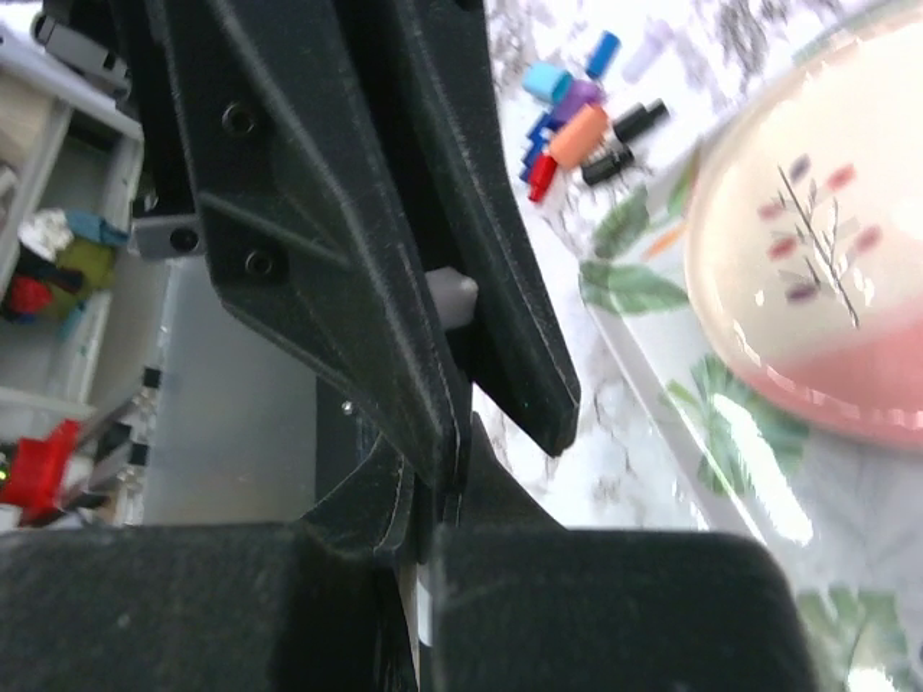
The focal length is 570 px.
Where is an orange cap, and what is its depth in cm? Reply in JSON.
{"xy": [581, 136], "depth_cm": 38.2}
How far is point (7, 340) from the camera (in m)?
2.006
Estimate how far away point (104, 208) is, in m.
2.385
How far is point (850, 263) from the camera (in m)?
0.249
